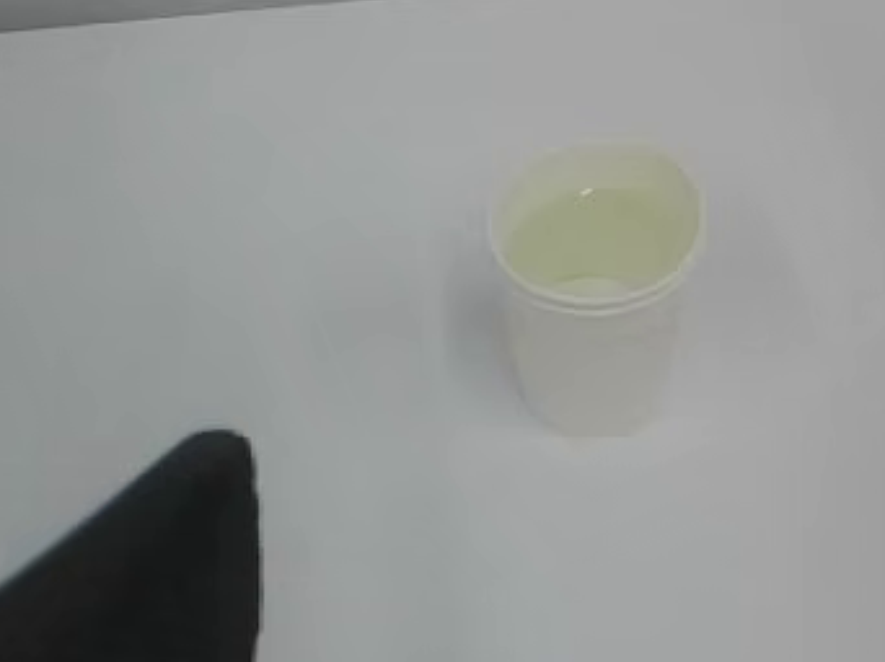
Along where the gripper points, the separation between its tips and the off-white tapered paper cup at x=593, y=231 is 30.6 cm.
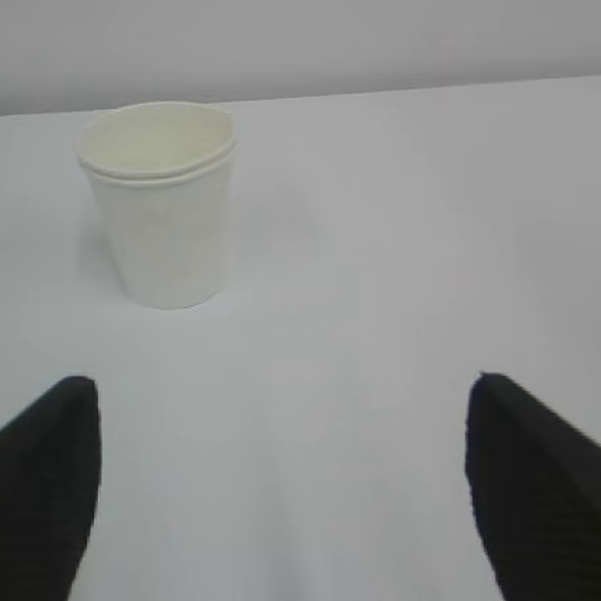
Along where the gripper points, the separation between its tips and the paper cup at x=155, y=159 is 23.9 cm.
